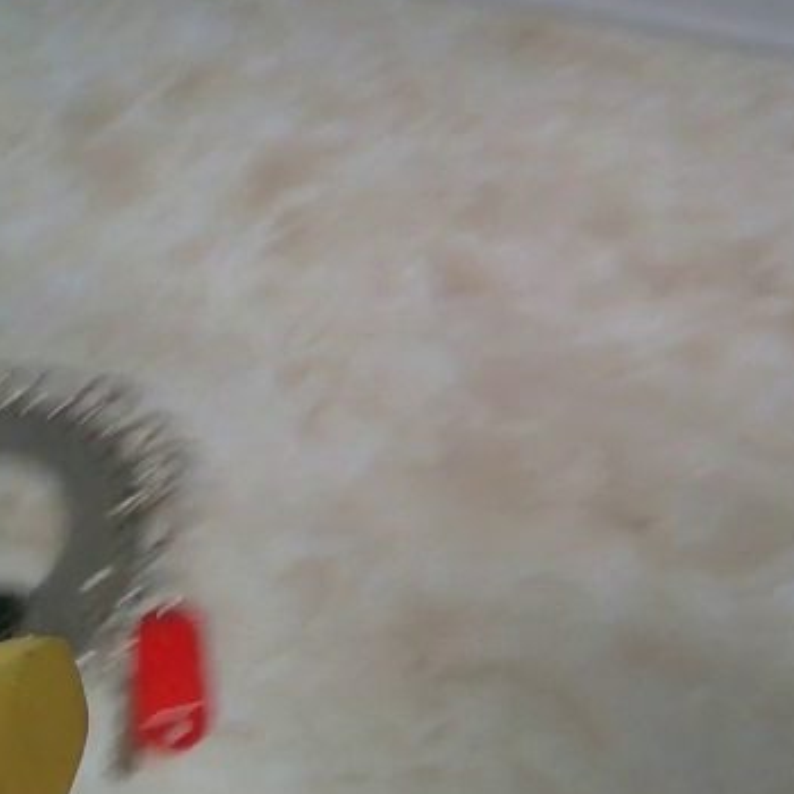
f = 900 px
what depth is the red tag at pixel x=169, y=672 at

27.8 centimetres

I'm about to grab the red tag at pixel x=169, y=672. How wide is it?

2.2 centimetres

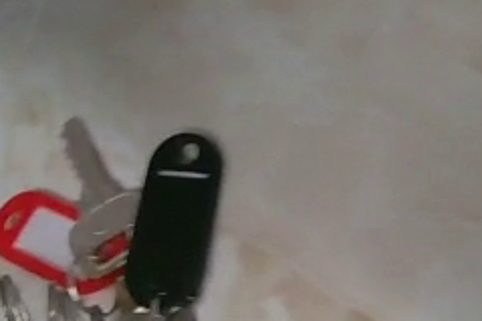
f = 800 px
what depth is the black plastic tag at pixel x=174, y=231 at

21.0 centimetres

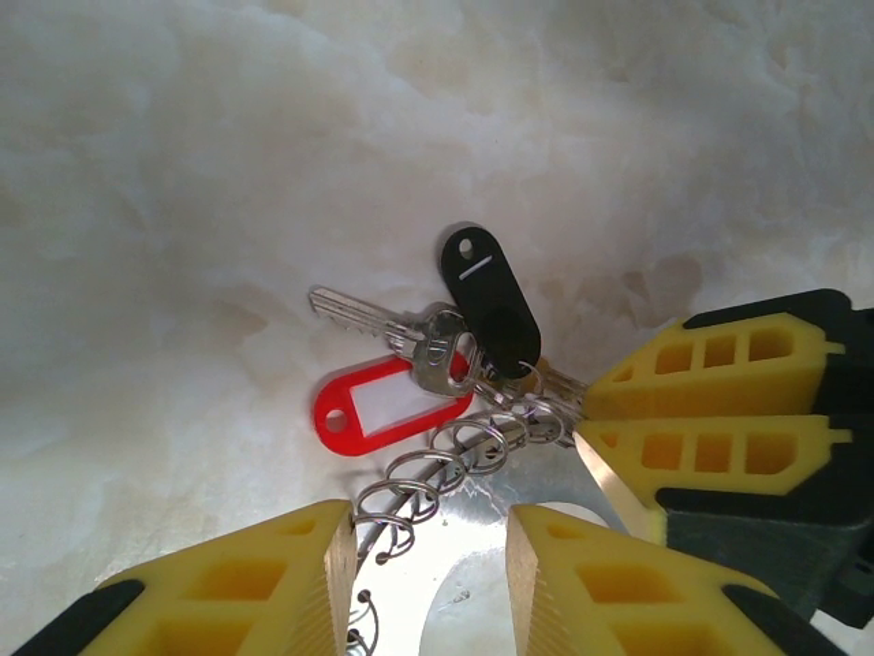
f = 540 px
what depth is the black tag at pixel x=474, y=269 at

15.9 centimetres

